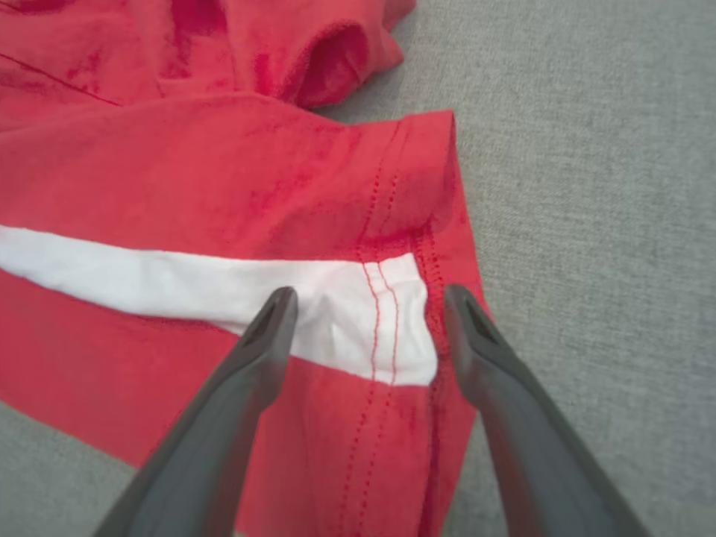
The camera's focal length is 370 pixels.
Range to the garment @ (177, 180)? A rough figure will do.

0.13 m

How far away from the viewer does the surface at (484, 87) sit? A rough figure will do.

0.15 m

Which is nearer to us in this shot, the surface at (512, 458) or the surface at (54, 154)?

the surface at (512, 458)

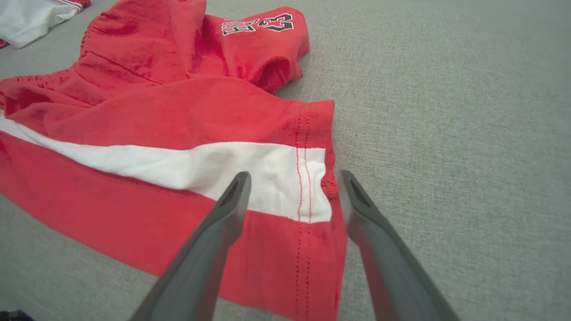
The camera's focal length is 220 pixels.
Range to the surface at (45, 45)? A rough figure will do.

0.30 m

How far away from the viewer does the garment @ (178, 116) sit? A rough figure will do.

0.15 m

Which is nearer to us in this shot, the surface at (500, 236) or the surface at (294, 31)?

the surface at (500, 236)

